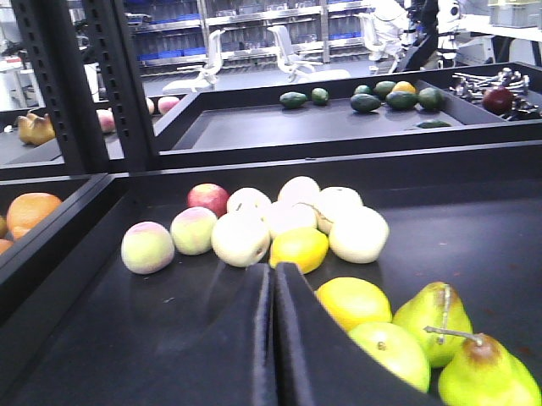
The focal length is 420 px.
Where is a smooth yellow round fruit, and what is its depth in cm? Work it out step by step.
Location: (303, 245)
Endpoints: (272, 243), (325, 253)
Apparent size = sqrt((325 - 272)^2 + (253 - 243)^2) = 54 px
Physical size: about 7.7 cm
Distance = focal length * physical size / apparent size = 420 * 7.7 / 54 = 59.9 cm
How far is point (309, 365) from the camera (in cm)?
6.9
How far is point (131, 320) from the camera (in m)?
0.549
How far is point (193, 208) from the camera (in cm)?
70.0
